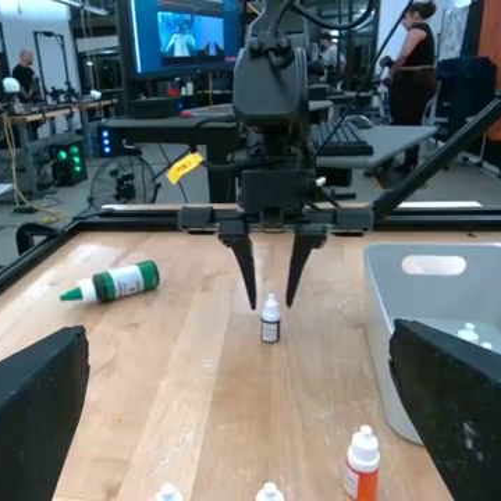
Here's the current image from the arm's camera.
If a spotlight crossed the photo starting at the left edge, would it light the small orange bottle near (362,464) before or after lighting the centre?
after

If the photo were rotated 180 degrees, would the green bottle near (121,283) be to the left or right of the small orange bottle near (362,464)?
right

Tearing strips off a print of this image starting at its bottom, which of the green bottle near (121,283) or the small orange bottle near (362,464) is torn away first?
the small orange bottle

